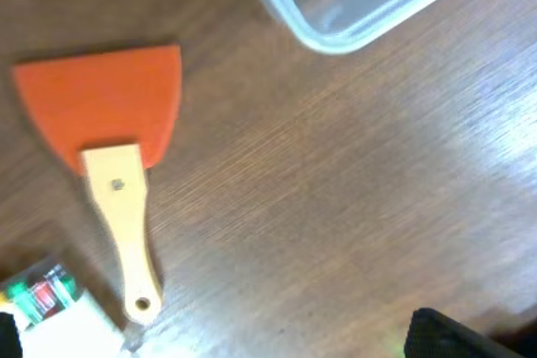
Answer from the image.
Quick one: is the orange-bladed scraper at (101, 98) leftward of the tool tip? Yes.
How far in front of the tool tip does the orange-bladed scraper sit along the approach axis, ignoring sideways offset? Approximately 16.9 cm.
